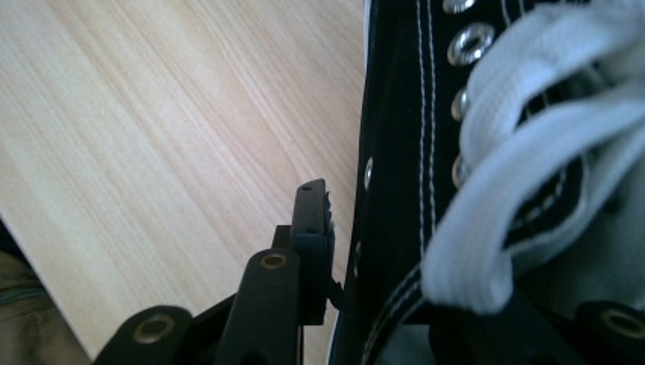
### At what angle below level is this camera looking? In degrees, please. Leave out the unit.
81

